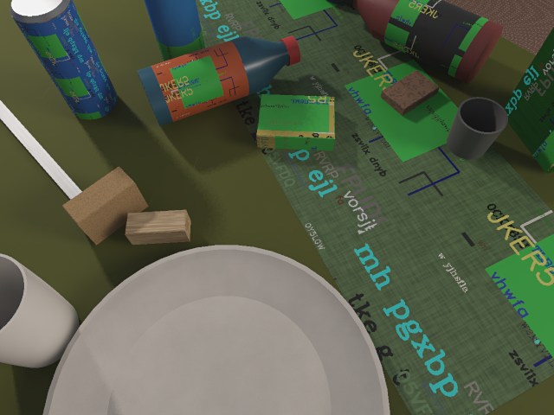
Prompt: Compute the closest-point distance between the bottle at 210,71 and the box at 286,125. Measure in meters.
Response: Approx. 0.008 meters.

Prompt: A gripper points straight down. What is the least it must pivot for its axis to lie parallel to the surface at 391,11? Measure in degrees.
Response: Approx. 40 degrees.

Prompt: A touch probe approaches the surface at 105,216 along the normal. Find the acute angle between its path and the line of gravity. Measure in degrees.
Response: Approx. 90 degrees.

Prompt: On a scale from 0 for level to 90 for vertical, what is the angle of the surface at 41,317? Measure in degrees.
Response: Approx. 89 degrees.

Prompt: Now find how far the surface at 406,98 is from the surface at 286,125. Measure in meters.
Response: Approx. 0.141 meters.

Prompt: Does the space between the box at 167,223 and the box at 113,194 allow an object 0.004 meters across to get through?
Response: Yes.

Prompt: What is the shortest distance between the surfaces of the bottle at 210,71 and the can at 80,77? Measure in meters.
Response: Approx. 0.034 meters.

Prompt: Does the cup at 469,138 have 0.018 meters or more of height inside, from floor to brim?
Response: Yes.

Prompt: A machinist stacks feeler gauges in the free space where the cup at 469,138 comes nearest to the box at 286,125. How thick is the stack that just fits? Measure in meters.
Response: Approx. 0.119 meters.

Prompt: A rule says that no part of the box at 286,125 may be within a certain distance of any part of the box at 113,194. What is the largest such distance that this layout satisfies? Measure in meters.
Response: Approx. 0.128 meters.

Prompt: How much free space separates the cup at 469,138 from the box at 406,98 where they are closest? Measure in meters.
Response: Approx. 0.047 meters.

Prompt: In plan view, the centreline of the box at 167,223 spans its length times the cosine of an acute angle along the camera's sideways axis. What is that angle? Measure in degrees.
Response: Approx. 3 degrees.

